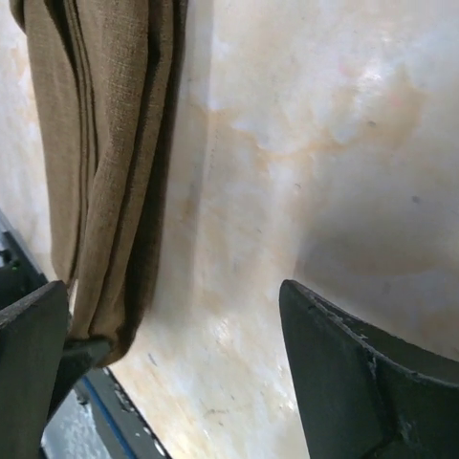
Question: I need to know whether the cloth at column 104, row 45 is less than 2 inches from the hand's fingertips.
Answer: no

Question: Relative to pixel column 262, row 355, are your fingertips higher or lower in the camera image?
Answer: higher

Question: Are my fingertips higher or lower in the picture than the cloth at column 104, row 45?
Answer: lower

